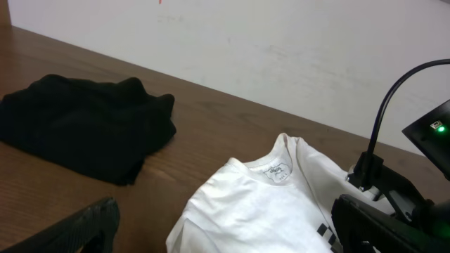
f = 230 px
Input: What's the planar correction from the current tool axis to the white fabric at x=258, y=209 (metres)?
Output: right by 0.042m, then down by 0.160m
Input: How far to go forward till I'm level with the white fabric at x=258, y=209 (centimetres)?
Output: roughly 15.3cm
